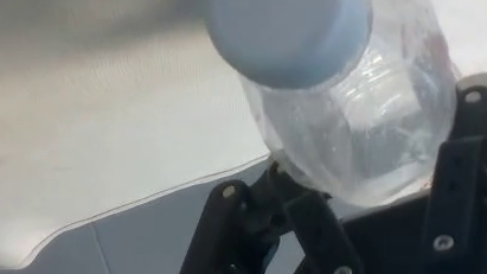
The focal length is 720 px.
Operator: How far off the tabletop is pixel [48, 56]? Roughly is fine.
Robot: ~0.00 meters
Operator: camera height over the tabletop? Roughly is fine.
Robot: ~0.07 meters
